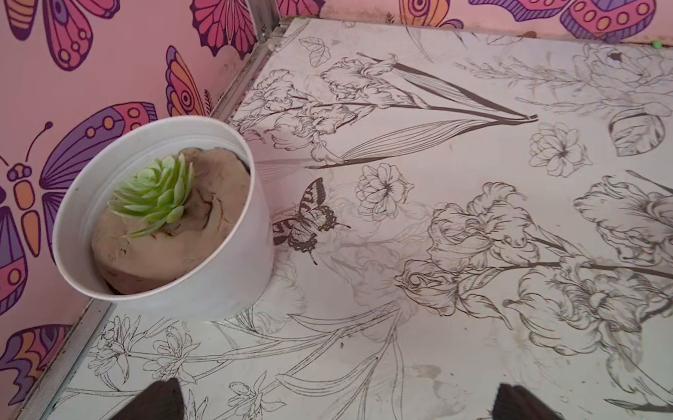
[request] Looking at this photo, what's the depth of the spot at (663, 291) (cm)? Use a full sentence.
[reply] The spot at (663, 291) lies at roughly 25.1 cm from the camera.
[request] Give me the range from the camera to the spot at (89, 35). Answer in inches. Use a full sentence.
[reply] The spot at (89, 35) is at a depth of 12.2 in.
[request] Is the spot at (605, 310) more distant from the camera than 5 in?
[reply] Yes.
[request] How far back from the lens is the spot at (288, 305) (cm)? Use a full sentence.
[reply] Along the camera's viewing axis, the spot at (288, 305) is 28.5 cm out.
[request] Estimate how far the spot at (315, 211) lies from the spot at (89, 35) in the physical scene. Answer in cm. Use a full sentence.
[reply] A straight line from the spot at (89, 35) to the spot at (315, 211) would be 25.6 cm long.
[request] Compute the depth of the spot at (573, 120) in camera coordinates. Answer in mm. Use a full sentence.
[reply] The range from the camera to the spot at (573, 120) is 345 mm.
